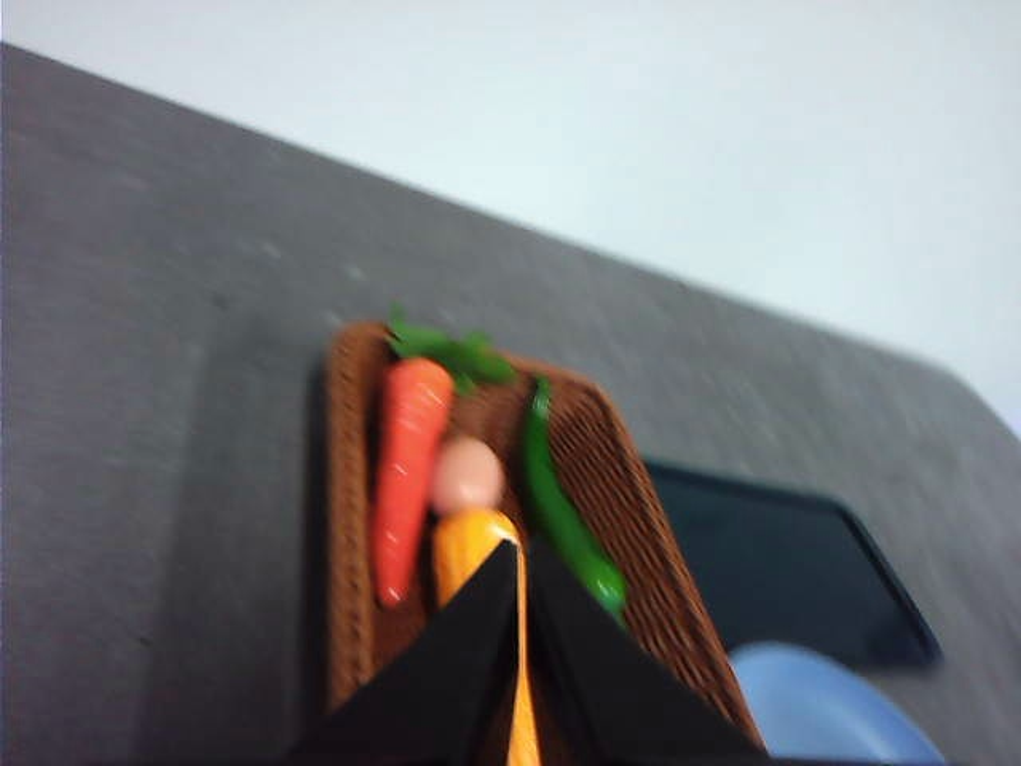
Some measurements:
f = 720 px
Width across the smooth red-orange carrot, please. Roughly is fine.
28 mm.

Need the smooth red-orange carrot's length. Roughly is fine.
140 mm.

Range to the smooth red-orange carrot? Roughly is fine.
410 mm.

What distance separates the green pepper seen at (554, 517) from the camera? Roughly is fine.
427 mm.

